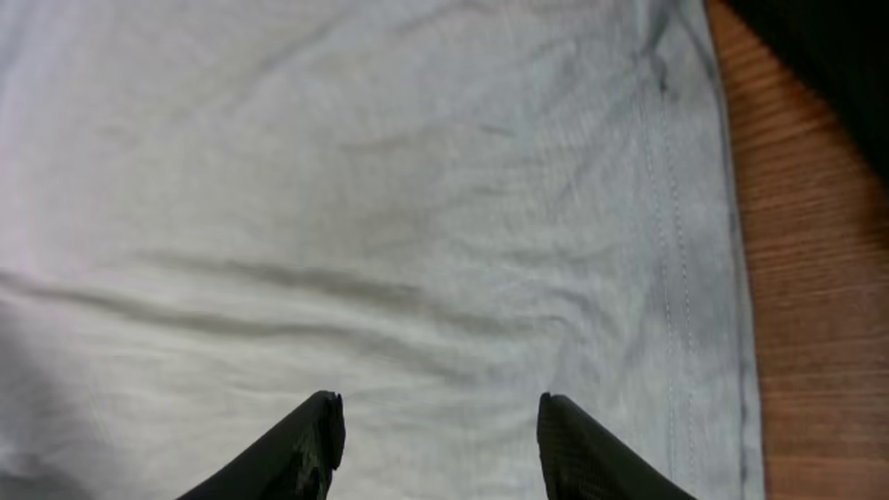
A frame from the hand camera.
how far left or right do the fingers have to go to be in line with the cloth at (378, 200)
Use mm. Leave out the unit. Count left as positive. 26
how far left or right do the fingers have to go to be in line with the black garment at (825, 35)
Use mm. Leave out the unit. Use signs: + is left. -102
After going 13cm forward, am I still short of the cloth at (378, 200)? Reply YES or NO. NO
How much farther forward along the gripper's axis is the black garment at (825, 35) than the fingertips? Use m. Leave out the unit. 0.060
